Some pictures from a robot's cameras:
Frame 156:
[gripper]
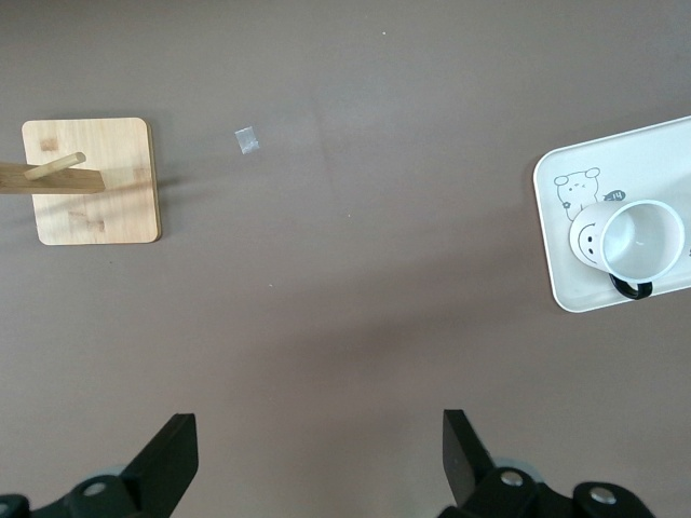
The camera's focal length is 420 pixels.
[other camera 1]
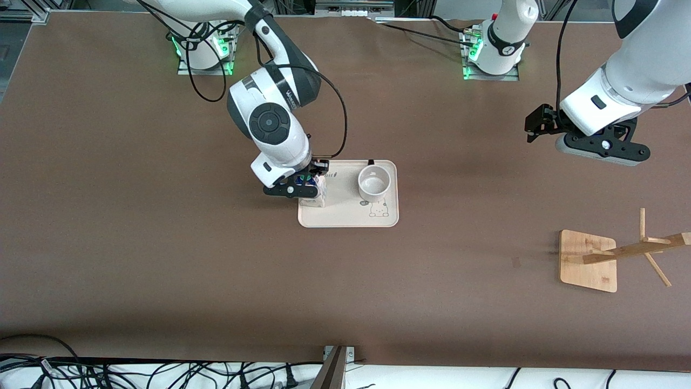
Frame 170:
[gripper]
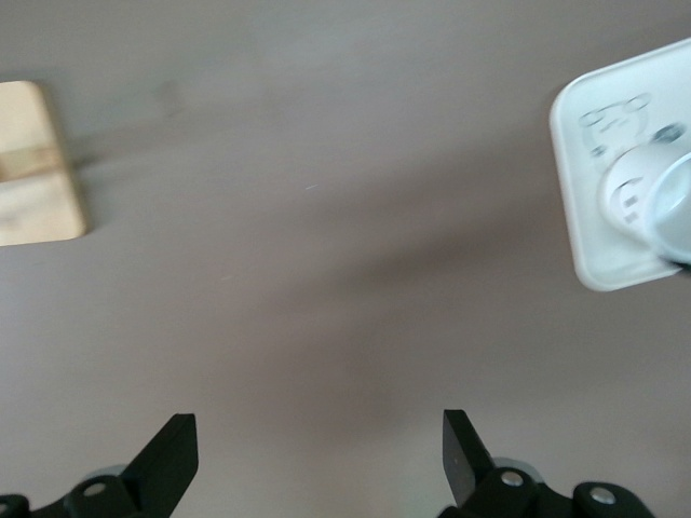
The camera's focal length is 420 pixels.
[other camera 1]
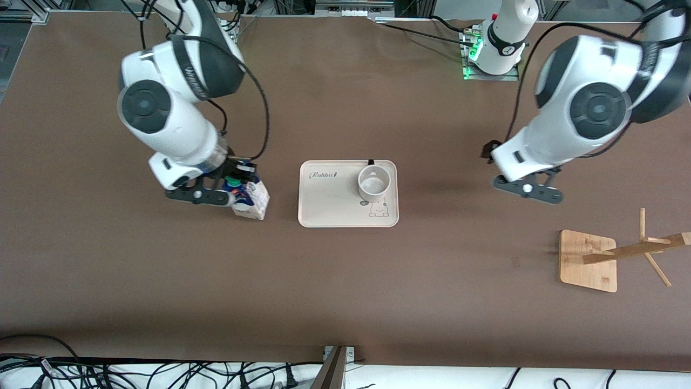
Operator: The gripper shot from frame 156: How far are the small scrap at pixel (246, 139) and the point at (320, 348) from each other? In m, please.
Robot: ~0.299 m
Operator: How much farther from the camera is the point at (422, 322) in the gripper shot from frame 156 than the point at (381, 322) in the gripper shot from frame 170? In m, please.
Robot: 0.096 m
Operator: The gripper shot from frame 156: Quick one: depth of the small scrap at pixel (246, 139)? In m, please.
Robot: ~0.538 m
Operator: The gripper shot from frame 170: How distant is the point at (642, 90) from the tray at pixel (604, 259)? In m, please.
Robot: ~0.164 m
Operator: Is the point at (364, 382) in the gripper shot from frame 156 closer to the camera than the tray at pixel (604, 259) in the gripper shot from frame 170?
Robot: No
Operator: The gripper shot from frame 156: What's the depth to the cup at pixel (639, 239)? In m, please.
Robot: ~0.529 m
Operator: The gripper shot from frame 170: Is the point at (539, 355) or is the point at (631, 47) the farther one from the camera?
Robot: The point at (539, 355)
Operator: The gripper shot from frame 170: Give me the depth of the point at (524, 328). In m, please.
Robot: ~0.469 m
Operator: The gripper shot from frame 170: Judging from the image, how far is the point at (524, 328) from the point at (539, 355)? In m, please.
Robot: ~0.040 m
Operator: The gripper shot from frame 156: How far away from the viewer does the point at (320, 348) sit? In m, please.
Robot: ~0.583 m
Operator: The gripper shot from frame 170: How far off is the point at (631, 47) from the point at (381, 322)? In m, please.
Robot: ~0.355 m
